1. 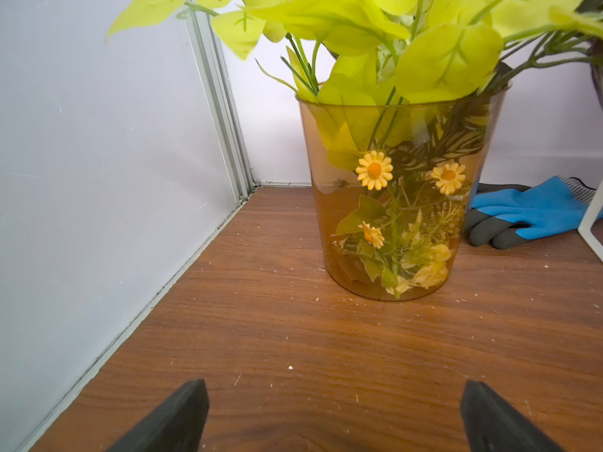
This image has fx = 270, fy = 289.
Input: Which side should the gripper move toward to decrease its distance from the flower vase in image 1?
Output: right
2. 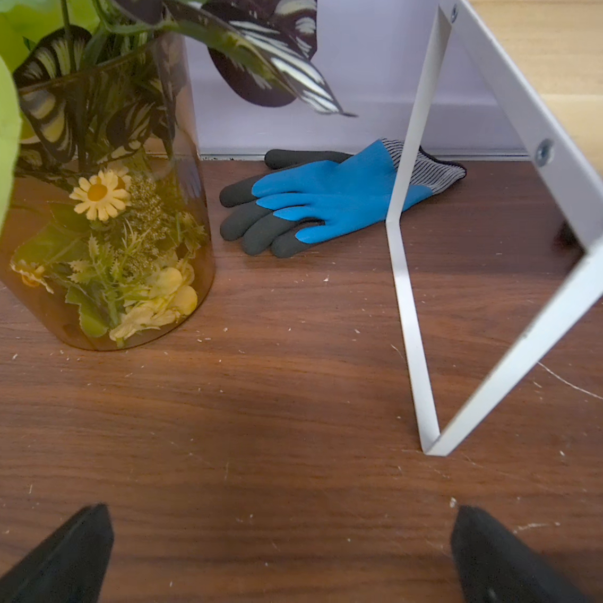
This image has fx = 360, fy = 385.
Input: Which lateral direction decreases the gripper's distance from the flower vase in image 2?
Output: left
